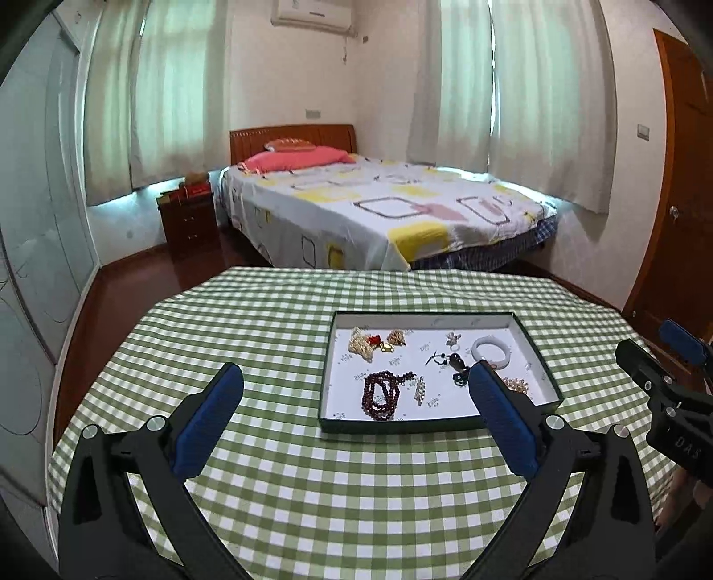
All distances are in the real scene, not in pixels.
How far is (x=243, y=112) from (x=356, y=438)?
264.0cm

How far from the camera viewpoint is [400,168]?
1957 mm

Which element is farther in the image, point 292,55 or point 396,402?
point 292,55

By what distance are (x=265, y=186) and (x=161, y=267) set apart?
47.54 inches

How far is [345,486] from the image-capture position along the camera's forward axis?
23.9cm

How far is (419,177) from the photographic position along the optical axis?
1.57 metres

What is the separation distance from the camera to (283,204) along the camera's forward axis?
1.11 metres

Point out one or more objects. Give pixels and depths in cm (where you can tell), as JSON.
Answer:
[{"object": "red charm", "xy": [372, 342], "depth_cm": 43.3}, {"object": "dark red bead string", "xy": [379, 395]}, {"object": "white bangle", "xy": [493, 351]}, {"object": "bed", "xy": [379, 210], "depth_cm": 86.2}, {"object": "wooden nightstand", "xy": [187, 223], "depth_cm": 178.5}, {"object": "shallow dark-rimmed box", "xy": [401, 427], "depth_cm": 28.5}]

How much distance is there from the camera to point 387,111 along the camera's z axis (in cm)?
224.1

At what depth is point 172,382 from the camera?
0.34 meters

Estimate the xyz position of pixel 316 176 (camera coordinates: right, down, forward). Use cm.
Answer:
(-24.9, -67.7, 156.6)

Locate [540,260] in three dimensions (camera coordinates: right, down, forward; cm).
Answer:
(127.0, -18.8, 159.1)

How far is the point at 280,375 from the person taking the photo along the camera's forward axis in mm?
375

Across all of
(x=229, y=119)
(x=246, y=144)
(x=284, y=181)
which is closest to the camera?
(x=284, y=181)

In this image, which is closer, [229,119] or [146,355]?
[146,355]

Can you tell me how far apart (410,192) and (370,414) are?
1.03 meters

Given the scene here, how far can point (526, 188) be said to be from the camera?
1443mm

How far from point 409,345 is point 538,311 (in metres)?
0.32
